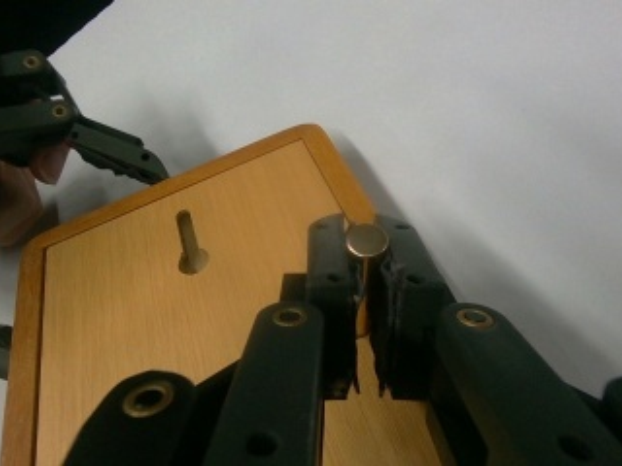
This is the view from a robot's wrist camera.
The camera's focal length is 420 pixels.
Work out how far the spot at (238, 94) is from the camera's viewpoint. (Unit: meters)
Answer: 0.225m
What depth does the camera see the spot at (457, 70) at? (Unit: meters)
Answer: 0.165m
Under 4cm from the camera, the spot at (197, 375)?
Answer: no
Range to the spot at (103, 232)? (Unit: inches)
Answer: 6.0in
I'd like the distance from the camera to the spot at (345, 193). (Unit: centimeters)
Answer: 12.9cm
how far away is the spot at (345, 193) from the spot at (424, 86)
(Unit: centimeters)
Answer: 7.1cm
